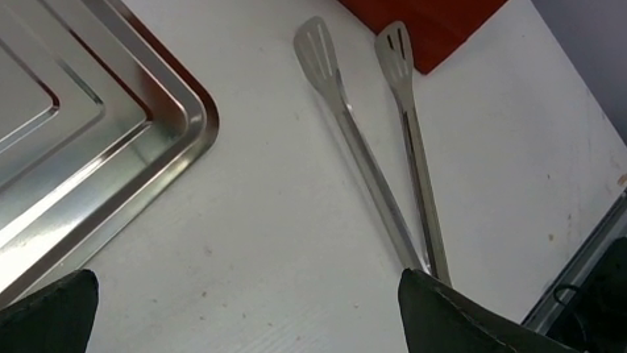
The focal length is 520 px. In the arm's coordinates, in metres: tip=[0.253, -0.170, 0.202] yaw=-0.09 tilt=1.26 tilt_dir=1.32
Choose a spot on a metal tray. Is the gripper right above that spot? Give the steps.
Metal tray: at (24, 117)
Going straight down, the gripper lands at: (125, 336)
Gap right in the picture: about -0.077 m
Gap up in the picture: about 0.131 m
Picture right, in the arm's axes = (cos(yaw), sin(yaw)) = (cos(-0.09), sin(-0.09)) = (0.996, -0.090)
Picture up, in the arm's axes = (-sin(yaw), cos(yaw)) = (0.090, 0.996)
Move = gap right * picture right + gap up * picture up = -0.077 * (0.996, -0.090) + 0.131 * (0.090, 0.996) = (-0.065, 0.137) m
New position = tip + move = (0.253, -0.170) + (-0.065, 0.137) = (0.188, -0.033) m
Distance to move = sqrt((-0.065)^2 + 0.137^2) = 0.152 m
Lined up (within 0.02 m)? 0.152 >= 0.02, so no
